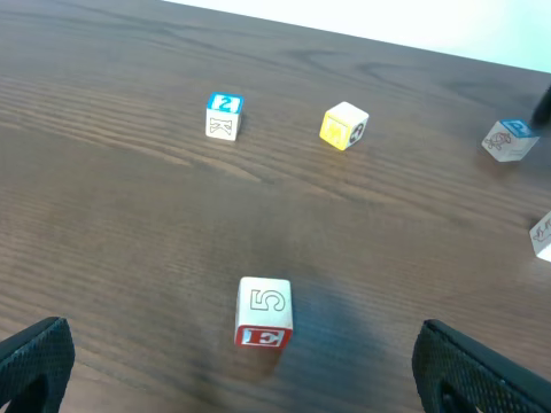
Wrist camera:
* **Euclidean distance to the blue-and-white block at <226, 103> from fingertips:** 0.268 m.
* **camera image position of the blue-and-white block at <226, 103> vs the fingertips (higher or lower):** Higher.
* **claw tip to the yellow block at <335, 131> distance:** 0.290 m.
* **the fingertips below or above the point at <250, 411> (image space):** Above.
